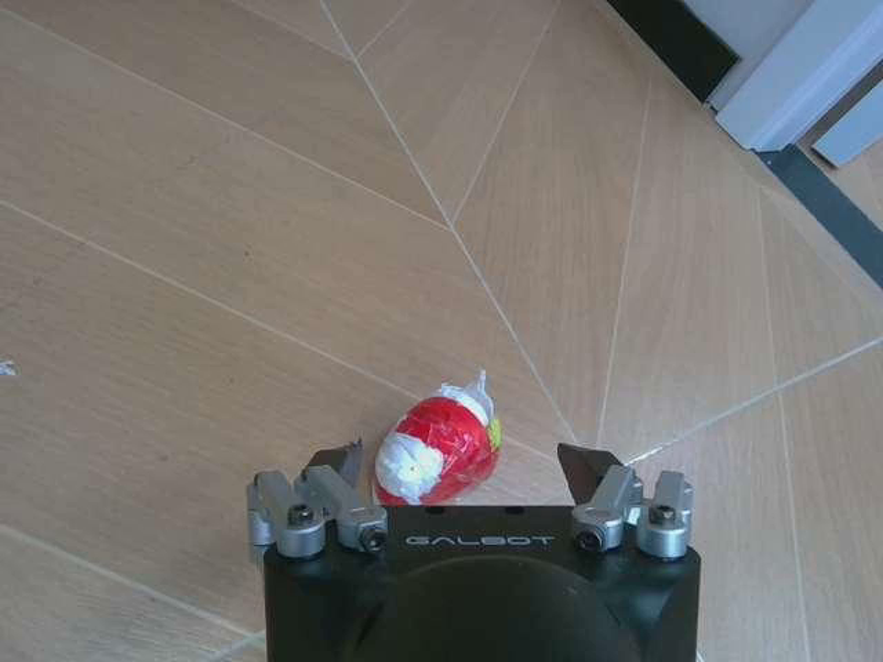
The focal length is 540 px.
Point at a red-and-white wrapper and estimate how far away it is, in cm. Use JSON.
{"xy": [438, 447], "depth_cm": 25.2}
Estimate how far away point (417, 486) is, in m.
0.246
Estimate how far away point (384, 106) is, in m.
0.458
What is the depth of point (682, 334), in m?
0.429
